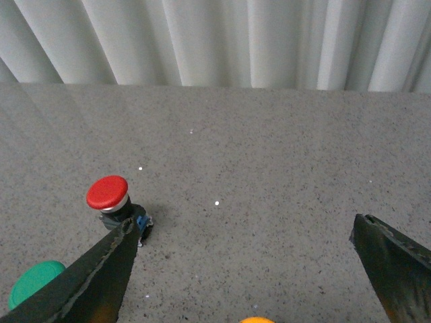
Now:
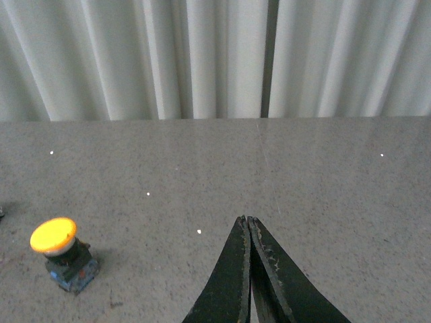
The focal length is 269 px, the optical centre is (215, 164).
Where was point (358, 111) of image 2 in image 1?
out of view
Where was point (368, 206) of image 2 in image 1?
out of view
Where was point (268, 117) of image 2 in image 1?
out of view
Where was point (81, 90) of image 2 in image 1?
[212, 38]
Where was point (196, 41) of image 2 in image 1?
out of view
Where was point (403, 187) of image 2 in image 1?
out of view
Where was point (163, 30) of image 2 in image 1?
out of view
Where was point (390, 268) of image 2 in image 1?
out of view
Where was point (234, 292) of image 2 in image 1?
on the gripper
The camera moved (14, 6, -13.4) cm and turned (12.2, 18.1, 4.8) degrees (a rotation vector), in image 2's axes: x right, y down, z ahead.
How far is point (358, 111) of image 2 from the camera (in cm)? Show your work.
Match in image 1: out of view, so can't triangulate
Estimated depth ~ 66.2 cm
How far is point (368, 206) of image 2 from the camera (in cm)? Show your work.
Match in image 1: out of view, so can't triangulate
Estimated depth ~ 39.9 cm
